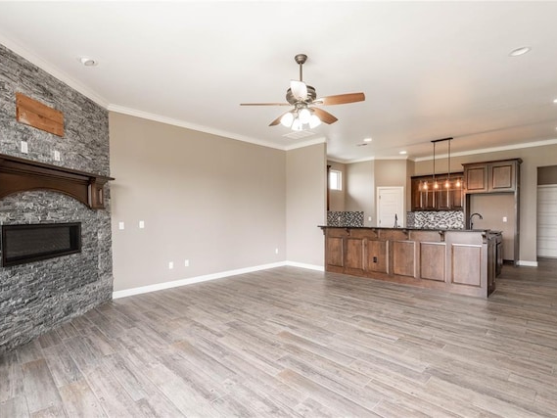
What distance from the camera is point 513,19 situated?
8.14 ft

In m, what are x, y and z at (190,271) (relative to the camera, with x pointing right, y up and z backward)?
(-1.64, -1.16, -5.28)

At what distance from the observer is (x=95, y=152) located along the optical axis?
4.04 metres

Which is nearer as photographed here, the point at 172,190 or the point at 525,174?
the point at 172,190

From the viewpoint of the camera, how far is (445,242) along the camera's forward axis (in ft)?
15.9

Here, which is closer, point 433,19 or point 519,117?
point 433,19

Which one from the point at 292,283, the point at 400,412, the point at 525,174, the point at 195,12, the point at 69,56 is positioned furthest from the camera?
the point at 525,174

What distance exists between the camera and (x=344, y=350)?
109 inches

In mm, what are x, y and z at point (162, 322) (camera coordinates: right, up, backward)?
(-1413, -1375, -3439)

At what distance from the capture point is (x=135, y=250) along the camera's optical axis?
4603 millimetres

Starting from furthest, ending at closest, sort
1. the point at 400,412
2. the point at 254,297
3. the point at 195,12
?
the point at 254,297 > the point at 195,12 > the point at 400,412

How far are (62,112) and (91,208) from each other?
48.9 inches

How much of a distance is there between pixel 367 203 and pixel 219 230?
493 centimetres

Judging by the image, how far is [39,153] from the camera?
10.3 feet

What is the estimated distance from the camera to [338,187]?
9015 millimetres

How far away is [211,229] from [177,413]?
3.90 metres

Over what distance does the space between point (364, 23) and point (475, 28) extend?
102 cm

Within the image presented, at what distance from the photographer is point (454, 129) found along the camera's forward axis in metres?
5.76

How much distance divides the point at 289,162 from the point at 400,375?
538 cm

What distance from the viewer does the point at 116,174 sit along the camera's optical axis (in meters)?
4.40

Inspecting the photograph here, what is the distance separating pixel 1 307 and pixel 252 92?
3634 millimetres

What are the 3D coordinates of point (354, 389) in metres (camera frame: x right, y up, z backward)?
(0.58, -1.36, -2.18)

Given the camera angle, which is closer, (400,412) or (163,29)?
(400,412)
